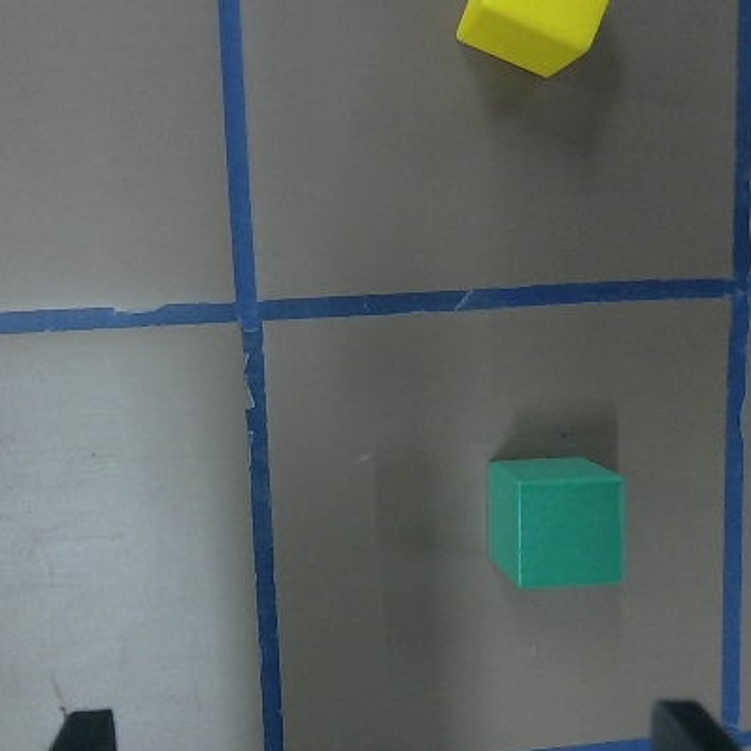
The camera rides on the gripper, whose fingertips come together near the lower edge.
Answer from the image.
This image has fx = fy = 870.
The approach-axis offset between the TCP and the green cube is twenty-three centimetres.
The off-center distance of the green cube from the gripper centerline is ten centimetres right.
